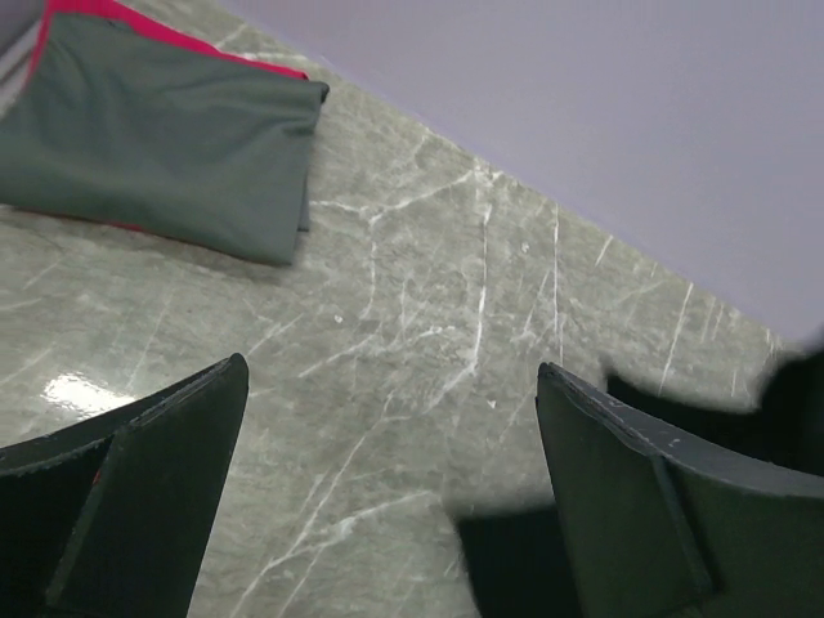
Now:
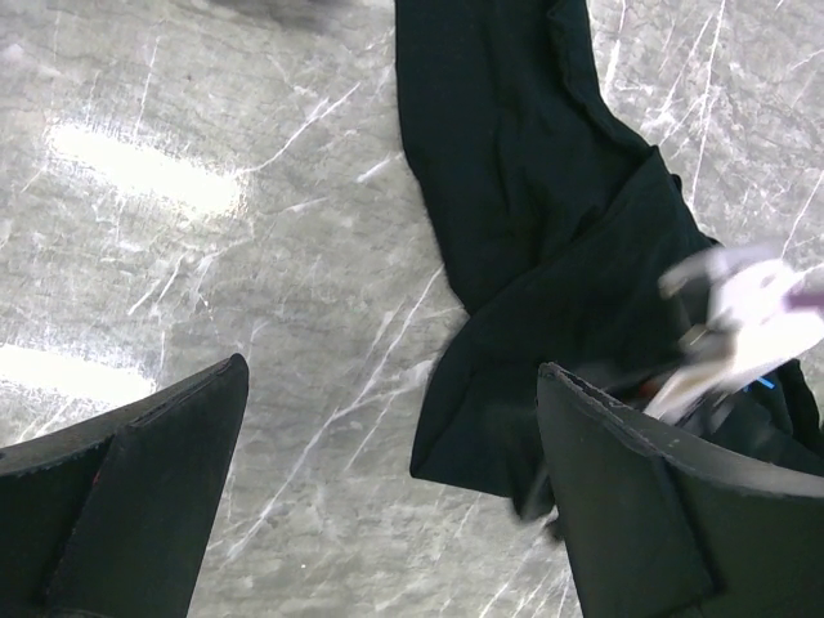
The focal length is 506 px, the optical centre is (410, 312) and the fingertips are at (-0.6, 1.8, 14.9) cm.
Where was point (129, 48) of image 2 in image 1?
[155, 295]
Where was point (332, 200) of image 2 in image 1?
[279, 389]
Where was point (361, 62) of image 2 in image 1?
[304, 302]
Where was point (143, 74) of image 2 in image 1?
[161, 309]
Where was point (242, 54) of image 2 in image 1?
[226, 298]
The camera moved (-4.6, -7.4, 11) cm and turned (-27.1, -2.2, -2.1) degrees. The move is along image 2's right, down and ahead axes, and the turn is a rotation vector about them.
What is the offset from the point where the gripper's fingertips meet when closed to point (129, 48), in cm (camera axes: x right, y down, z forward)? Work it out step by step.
Same point in image 1: (155, 295)
Lens distortion: small, but the shift is too small to rely on once the turn is undone
Estimated depth ≈ 25.7 cm
Right of the camera ≈ -14.5 cm
Down from the camera ≈ -13.6 cm
Offset = (right, down, depth) - fingertips = (-14.5, -13.6, 25.7) - (-0.6, 1.8, 14.9) = (-13.9, -15.4, 10.8) cm
Would the fingertips close on that exact spot? no
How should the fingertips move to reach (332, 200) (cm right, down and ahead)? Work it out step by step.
Same point in image 1: (279, 389)
Lens distortion: small
Corrected for the turn = (279, 389) rotated by (27.1, 2.2, 2.1) degrees = (296, 139)
Shift in y = 139 - 200 = -61 px
Pixels from centre = 139 - 312 = -173 px
Depth = (focal length · move down - pixels from centre · move ahead) / shift = (506 · (-7.4) - (-173) · 11) / (-61) = (-3744.4 - (-1903)) / (-61) = -1841.4 / (-61) = 30.2 cm
Right of the camera = (x - centre x) · depth / focal length = (332 - 410) · 30.2 / 506 = -4.7 cm
Down from the camera = (y - centre y) · depth / focal length = (200 - 312) · 30.2 / 506 = -6.7 cm
Offset = (right, down, depth) - fingertips = (-4.7, -6.7, 30.2) - (-0.6, 1.8, 14.9) = (-4.1, -8.5, 15.3) cm
Would the fingertips close on that exact spot? no
